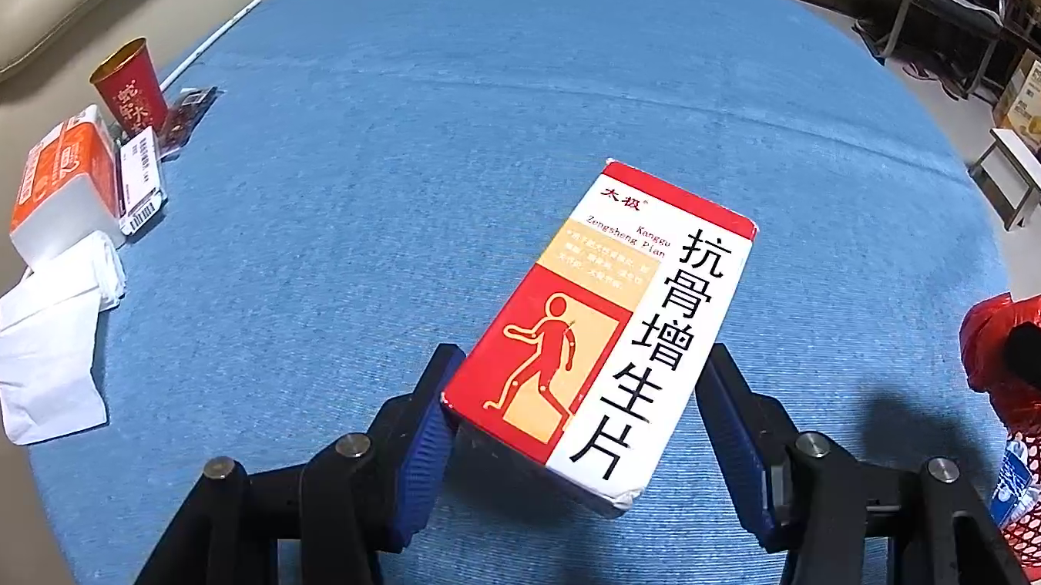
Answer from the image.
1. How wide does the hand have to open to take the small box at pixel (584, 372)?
4.5 cm
